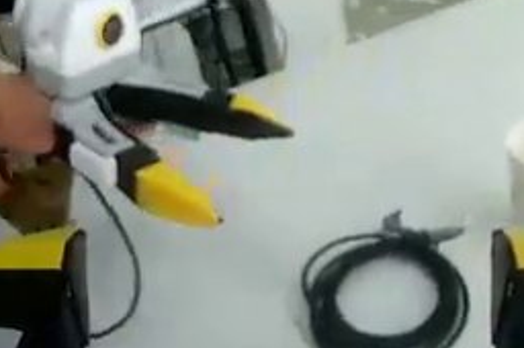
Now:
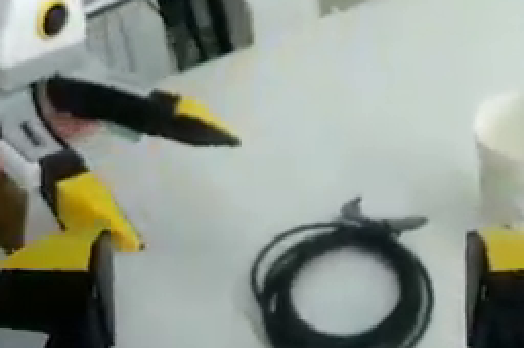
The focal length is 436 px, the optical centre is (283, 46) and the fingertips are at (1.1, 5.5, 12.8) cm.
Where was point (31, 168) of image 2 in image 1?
[107, 164]
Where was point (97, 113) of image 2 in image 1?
[158, 115]
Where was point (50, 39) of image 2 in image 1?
[109, 49]
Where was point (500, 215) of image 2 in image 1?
out of view
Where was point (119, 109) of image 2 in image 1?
[179, 110]
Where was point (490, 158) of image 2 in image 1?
[521, 173]
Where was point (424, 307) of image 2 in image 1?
[461, 311]
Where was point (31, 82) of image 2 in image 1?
[93, 91]
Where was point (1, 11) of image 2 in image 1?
[59, 26]
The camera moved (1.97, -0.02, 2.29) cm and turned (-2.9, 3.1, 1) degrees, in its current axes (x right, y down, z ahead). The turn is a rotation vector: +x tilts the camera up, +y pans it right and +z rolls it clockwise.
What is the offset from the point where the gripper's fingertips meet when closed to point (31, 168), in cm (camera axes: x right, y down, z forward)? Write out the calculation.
In image 1: (107, 164)
Lens distortion: too large to triangulate
Estimated depth ≈ 18.5 cm
Right of the camera ≈ -12.6 cm
Down from the camera ≈ 6.1 cm
From the fingertips = (right, down, depth) - fingertips = (-12.6, 6.1, 18.5) - (1.1, 5.5, 12.8) = (-13.7, 0.6, 5.7) cm
Would closing now pinch that exact spot? no
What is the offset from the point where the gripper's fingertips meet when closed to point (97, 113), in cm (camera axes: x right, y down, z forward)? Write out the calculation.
In image 1: (158, 115)
Lens distortion: too large to triangulate
Estimated depth ≈ 27.2 cm
Right of the camera ≈ -12.6 cm
Down from the camera ≈ 4.5 cm
From the fingertips = (right, down, depth) - fingertips = (-12.6, 4.5, 27.2) - (1.1, 5.5, 12.8) = (-13.7, -1.0, 14.4) cm
Would closing now pinch that exact spot? no
